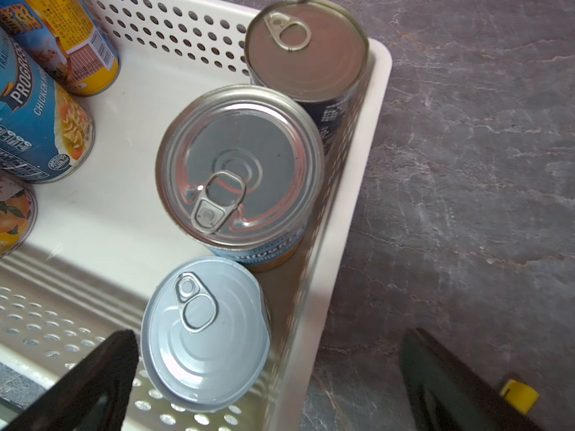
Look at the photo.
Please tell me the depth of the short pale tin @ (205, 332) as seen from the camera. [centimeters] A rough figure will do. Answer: Somewhere near 16 centimeters.
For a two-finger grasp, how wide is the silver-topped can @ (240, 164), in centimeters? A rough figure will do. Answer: I'd say 9 centimeters.
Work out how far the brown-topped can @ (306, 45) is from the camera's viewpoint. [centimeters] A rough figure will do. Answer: Approximately 17 centimeters.
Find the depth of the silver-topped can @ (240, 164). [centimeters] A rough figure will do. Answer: 15 centimeters or so.
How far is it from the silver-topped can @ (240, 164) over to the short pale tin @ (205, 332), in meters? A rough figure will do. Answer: I get 0.09 meters.
